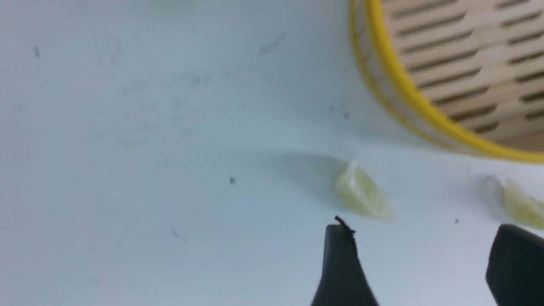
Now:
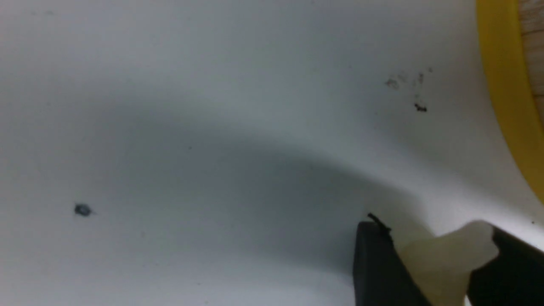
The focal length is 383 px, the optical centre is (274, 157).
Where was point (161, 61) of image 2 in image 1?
[240, 150]
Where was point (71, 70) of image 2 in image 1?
[215, 161]
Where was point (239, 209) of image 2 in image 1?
[280, 191]
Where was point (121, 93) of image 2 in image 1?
[231, 164]
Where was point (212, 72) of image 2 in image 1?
[257, 148]
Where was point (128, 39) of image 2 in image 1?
[229, 146]
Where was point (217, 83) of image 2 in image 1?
[260, 151]
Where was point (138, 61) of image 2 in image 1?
[233, 152]
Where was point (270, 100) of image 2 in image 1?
[280, 151]
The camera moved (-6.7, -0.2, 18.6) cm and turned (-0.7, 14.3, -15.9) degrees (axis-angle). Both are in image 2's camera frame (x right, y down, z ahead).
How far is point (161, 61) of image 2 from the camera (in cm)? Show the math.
Same point in image 1: (240, 150)
Lens distortion: small
Without the rotation = (240, 150) rotated by (0.7, -14.3, 15.9) degrees = (145, 122)
Parallax in y = 122 - 61 = 61 px
Pixels from centre = 122 - 157 = -35 px
Depth = (focal length · move down - pixels from centre · move ahead) / parallax = (383 · (-0.2) - (-35) · 18.6) / 61 = (-76.6 - (-651)) / 61 = 574.4 / 61 = 9.4 cm
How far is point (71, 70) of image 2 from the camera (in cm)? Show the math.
Same point in image 1: (215, 161)
Lens distortion: small
Without the rotation = (215, 161) rotated by (0.7, -14.3, 15.9) degrees = (114, 125)
Parallax in y = 125 - 70 = 55 px
Pixels from centre = 125 - 157 = -32 px
Depth = (focal length · move down - pixels from centre · move ahead) / parallax = (383 · (-0.2) - (-32) · 18.6) / 55 = (-76.6 - (-595.2)) / 55 = 518.6 / 55 = 9.4 cm
